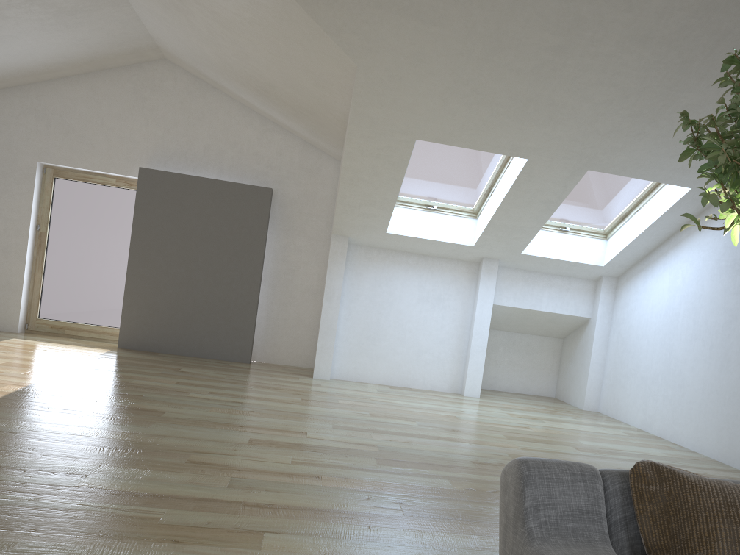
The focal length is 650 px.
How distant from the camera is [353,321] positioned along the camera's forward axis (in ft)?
26.1

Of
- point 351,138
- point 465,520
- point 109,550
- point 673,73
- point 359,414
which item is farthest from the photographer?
point 351,138

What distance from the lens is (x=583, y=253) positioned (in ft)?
25.6

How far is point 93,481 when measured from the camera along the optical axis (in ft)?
9.94

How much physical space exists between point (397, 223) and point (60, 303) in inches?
179

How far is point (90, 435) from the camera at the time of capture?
386cm

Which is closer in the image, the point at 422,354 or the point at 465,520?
the point at 465,520

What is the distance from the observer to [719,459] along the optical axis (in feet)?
18.2

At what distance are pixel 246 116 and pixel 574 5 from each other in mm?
5274

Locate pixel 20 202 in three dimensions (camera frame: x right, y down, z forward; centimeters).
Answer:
(-432, -91, 852)

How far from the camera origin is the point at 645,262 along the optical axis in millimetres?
7452

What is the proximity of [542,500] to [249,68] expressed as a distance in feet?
20.9

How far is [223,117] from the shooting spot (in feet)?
28.7

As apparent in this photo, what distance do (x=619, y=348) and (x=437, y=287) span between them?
2.34 metres

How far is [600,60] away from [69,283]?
7.01m

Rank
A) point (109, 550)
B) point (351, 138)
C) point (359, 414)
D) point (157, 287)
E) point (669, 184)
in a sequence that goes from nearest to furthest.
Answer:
1. point (109, 550)
2. point (359, 414)
3. point (351, 138)
4. point (669, 184)
5. point (157, 287)

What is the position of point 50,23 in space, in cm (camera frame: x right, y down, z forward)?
(-327, -259, 720)

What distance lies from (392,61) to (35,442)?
3.53 meters

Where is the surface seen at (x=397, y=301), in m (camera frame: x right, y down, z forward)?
(0.34, 0.29, 8.01)

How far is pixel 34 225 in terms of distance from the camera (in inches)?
340

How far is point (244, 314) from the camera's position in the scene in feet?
27.5

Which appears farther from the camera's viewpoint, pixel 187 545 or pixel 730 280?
pixel 730 280
